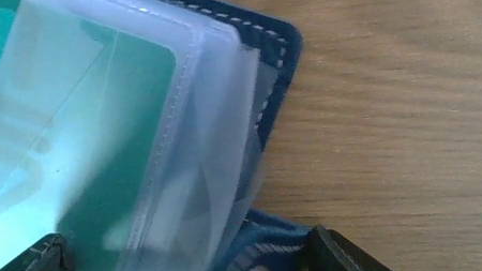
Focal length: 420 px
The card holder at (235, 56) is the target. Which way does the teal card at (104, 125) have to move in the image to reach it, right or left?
right
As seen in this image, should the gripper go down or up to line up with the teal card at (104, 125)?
up
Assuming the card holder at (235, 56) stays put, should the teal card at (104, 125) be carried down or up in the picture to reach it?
up
